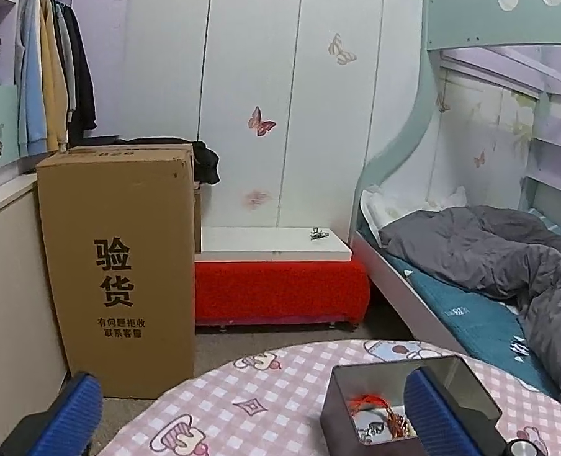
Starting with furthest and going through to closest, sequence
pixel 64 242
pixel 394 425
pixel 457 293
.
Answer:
pixel 457 293 → pixel 64 242 → pixel 394 425

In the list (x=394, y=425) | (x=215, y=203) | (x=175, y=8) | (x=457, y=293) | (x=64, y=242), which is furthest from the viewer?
(x=215, y=203)

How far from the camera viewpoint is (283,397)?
14.60 inches

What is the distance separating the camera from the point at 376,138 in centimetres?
181.0

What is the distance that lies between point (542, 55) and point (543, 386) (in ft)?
6.538

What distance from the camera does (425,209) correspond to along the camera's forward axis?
187.3 centimetres

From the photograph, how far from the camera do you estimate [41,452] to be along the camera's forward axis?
63 mm

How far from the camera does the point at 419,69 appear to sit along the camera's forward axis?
67.83 inches

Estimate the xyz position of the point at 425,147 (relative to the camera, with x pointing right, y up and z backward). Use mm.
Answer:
(750, 424, -1864)

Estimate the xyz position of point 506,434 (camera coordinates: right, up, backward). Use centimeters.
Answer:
(25.2, -21.4, -31.8)

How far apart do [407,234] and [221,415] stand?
136.0 cm

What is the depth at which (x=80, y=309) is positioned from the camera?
105.0 cm

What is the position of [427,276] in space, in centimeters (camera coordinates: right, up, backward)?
(56.1, -17.3, -137.3)

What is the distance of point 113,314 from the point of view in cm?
107.9

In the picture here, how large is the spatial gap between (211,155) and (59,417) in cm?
147.0

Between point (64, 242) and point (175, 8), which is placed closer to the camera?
point (64, 242)

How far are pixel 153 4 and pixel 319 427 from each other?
169.6 centimetres

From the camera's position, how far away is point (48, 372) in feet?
3.184

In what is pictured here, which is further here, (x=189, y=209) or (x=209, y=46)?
(x=209, y=46)

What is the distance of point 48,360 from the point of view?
98.1 cm

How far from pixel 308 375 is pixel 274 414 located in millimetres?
74

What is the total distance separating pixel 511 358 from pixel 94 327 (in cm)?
126.7

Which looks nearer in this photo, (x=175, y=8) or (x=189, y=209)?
(x=189, y=209)
